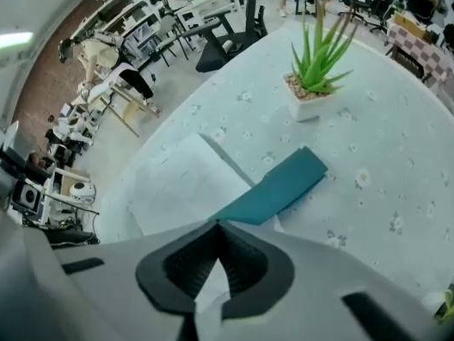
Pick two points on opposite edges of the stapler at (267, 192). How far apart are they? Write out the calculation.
Physical size ~ 2.8 cm
Endpoints: (259, 181), (281, 210)
Size in the image = sqrt((281 - 259)**2 + (210 - 181)**2) = 36 px
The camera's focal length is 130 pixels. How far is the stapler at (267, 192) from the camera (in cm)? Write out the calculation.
Distance = focal length * physical size / size in the image = 130 * 2.8 / 36 = 10.1 cm
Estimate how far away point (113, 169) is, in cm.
164.0
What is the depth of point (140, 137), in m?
1.621
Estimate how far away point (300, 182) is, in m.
0.091
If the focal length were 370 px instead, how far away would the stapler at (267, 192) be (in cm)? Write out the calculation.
Distance = focal length * physical size / size in the image = 370 * 2.8 / 36 = 28.8 cm
